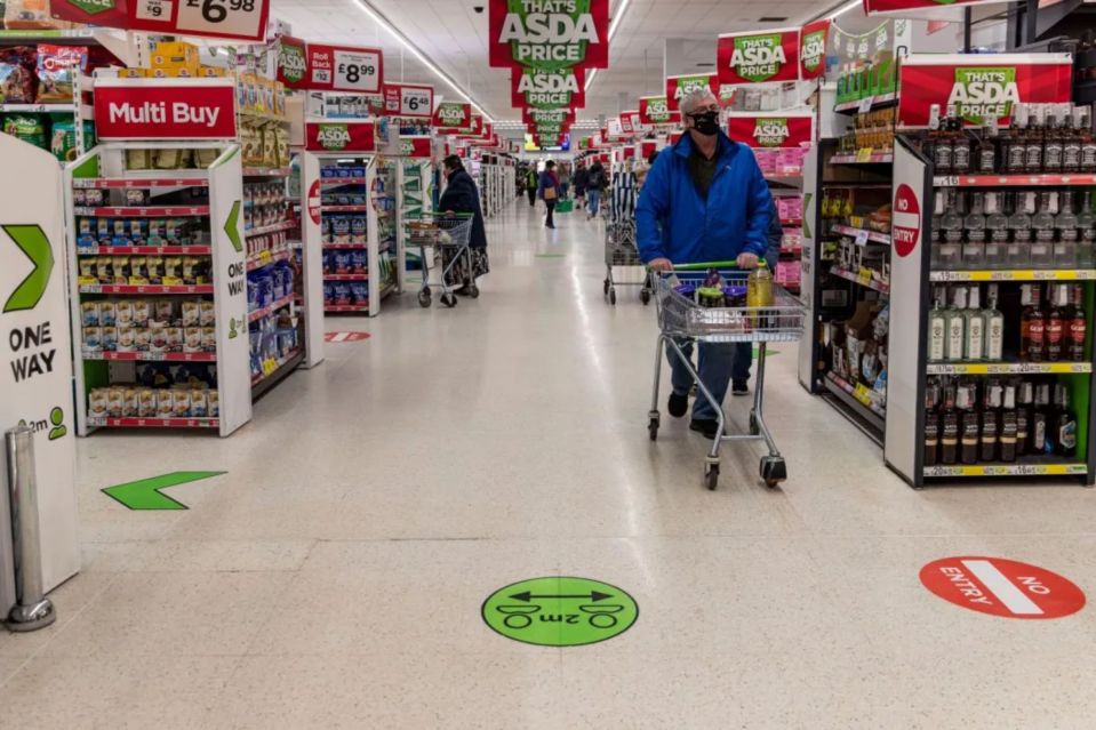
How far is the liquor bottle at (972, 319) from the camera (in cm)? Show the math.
Opposite edges: (974, 285), (973, 361)
Physical size ~ 33.8 cm
Size in the image = sqrt((974 - 973)**2 + (361 - 285)**2) = 76 px
Focal length ~ 1030 px
Distance from the camera = focal length * physical size / size in the image = 1030 * 33.8 / 76 = 458.1 cm
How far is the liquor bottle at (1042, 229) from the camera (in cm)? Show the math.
Opposite edges: (1047, 191), (1040, 267)
Physical size ~ 33.7 cm
Size in the image = sqrt((1047 - 1040)**2 + (267 - 191)**2) = 76 px
Distance from the camera = focal length * physical size / size in the image = 1030 * 33.7 / 76 = 456.7 cm
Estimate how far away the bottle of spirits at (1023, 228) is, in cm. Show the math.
Opposite edges: (1024, 190), (1016, 267)
Physical size ~ 34.1 cm
Size in the image = sqrt((1024 - 1016)**2 + (267 - 190)**2) = 77 px
Distance from the camera = focal length * physical size / size in the image = 1030 * 34.1 / 77 = 456.1 cm
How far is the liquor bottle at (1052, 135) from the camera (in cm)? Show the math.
Opposite edges: (1055, 105), (1052, 172)
Physical size ~ 29.0 cm
Size in the image = sqrt((1055 - 1052)**2 + (172 - 105)**2) = 67 px
Distance from the camera = focal length * physical size / size in the image = 1030 * 29.0 / 67 = 445.8 cm
